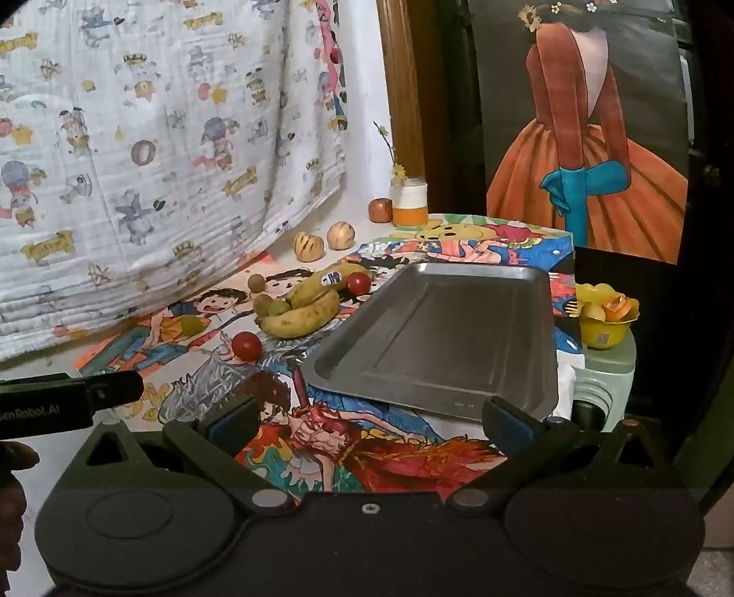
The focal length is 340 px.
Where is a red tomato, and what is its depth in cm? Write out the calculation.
Location: (246, 345)
Edges: (246, 331), (246, 361)
Size in the image = 361 - 331 = 30 px
Actual size ~ 2.9 cm
Distance from the camera = focal length * actual size / size in the image = 340 * 2.9 / 30 = 32.9 cm
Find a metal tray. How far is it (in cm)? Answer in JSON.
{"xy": [447, 336], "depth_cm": 33.3}
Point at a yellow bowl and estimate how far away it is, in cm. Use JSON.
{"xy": [600, 334], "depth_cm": 63.9}
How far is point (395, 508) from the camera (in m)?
0.06
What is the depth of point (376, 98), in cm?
72.3
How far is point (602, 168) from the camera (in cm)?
68.0
